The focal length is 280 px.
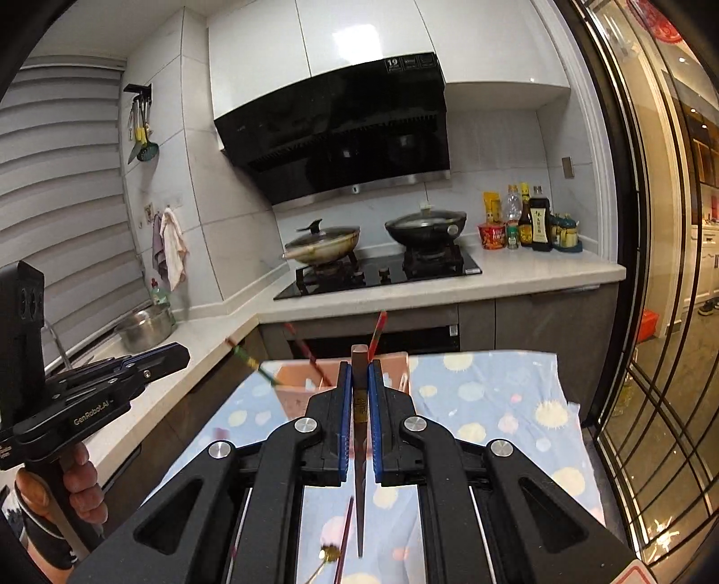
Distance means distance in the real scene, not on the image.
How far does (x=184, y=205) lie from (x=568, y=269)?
4.463 ft

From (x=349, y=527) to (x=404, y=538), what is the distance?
2.77 inches

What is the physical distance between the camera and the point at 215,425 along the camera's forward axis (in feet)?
1.580

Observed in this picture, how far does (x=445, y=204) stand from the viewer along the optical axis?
47.87 inches

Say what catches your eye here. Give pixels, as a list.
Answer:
- pink holder (295, 382)
- dark brown chopstick (360, 494)

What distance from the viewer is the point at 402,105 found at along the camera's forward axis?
2.588 feet

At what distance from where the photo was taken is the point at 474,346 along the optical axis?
84.1cm

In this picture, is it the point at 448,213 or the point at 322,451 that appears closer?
the point at 322,451

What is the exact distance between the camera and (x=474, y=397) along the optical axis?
445 millimetres

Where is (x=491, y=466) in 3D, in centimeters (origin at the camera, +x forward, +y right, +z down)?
(5.9, 3.5, 4.4)

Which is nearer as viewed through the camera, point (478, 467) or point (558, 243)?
point (478, 467)

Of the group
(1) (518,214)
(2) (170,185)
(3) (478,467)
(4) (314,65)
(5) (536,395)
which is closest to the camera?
(3) (478,467)

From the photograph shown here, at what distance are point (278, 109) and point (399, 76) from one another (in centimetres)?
45.7

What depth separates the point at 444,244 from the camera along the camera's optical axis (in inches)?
38.92

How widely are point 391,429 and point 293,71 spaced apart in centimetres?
115.3

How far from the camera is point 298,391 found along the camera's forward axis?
339 millimetres

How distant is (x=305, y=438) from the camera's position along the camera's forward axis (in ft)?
0.236

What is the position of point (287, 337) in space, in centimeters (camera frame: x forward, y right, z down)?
(95.5, -25.7, 12.2)
